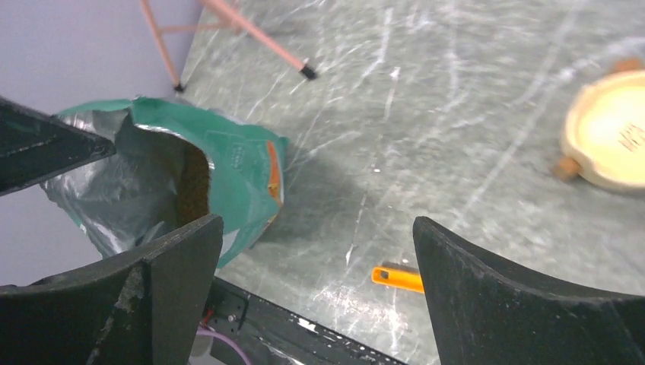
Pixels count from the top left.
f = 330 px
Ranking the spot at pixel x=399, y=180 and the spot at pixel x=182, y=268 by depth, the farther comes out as the spot at pixel x=399, y=180.
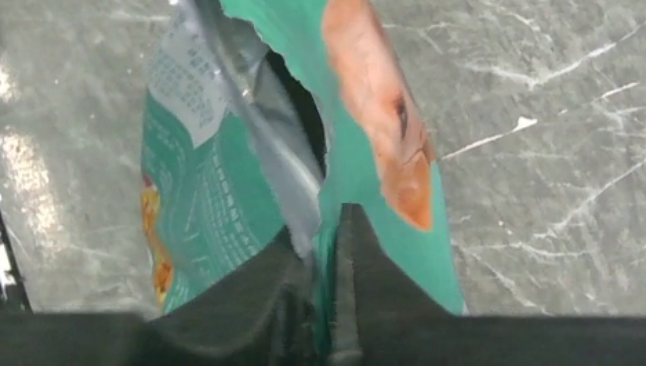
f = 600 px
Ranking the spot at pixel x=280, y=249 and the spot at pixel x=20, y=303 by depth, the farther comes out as the spot at pixel x=20, y=303.
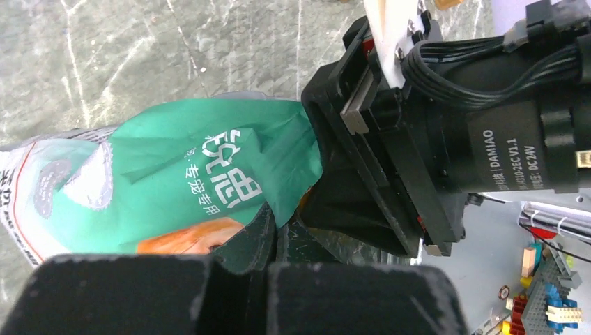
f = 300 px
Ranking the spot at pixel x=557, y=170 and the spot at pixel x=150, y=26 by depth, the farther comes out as the spot at pixel x=150, y=26.
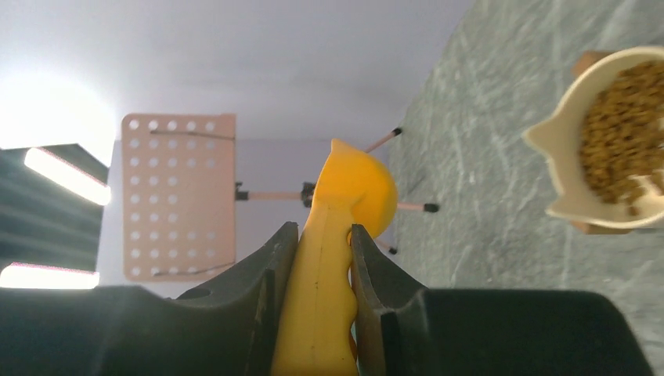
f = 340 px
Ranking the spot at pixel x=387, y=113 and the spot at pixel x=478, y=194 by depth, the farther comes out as the spot at pixel x=387, y=113.
